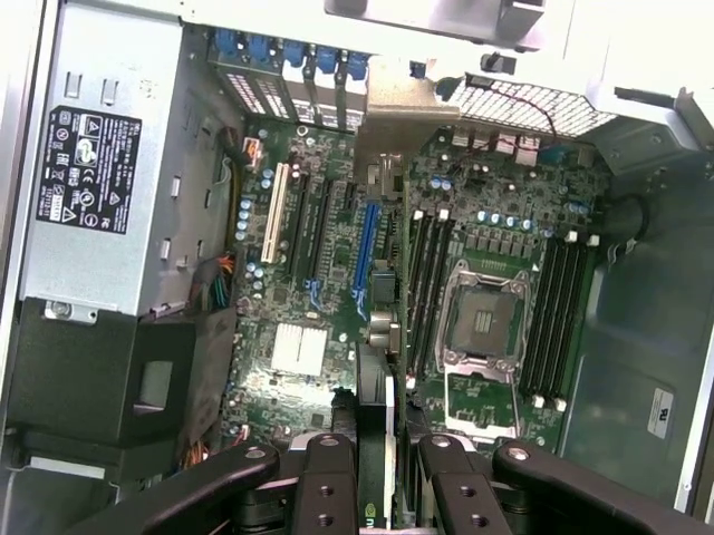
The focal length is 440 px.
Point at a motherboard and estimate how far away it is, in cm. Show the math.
Location: (502, 211)
Edges: (235, 278), (584, 301)
Size in the image = √((584 - 235)² + (301 - 278)²) = 350 px
Real size ≈ 31.2 cm
Distance = focal length · real size / size in the image = 440 · 31.2 / 350 = 39.2 cm
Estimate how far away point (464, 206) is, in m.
0.389
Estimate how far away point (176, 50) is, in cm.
23.7
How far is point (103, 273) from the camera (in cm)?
24.2
